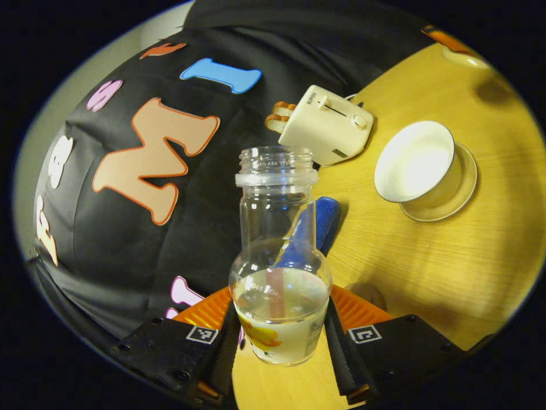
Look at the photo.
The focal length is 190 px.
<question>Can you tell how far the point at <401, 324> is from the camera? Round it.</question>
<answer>2 inches</answer>
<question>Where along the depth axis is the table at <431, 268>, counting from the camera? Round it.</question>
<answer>4 inches</answer>
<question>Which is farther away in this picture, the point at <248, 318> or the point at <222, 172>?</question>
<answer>The point at <222, 172></answer>
